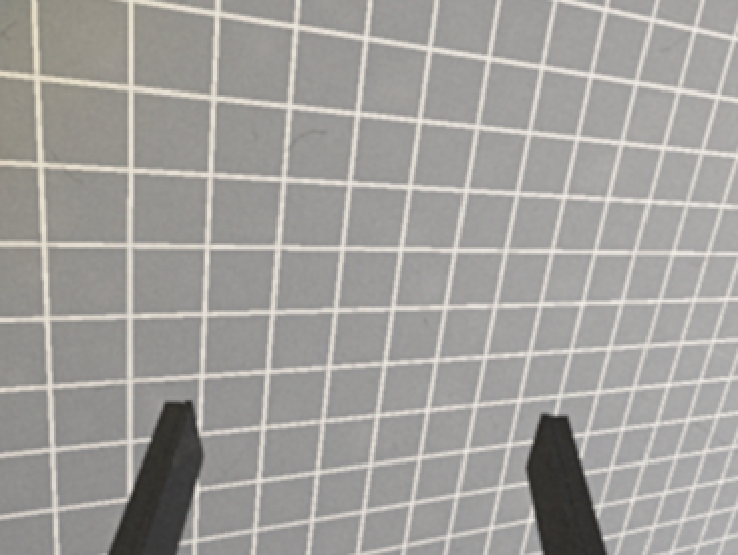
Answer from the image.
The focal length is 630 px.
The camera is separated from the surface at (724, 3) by 178 millimeters.
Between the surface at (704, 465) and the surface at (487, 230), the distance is 156 millimeters.
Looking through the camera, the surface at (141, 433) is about 153 millimeters away.
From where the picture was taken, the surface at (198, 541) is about 169 millimeters away.
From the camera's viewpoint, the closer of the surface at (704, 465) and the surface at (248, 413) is the surface at (248, 413).
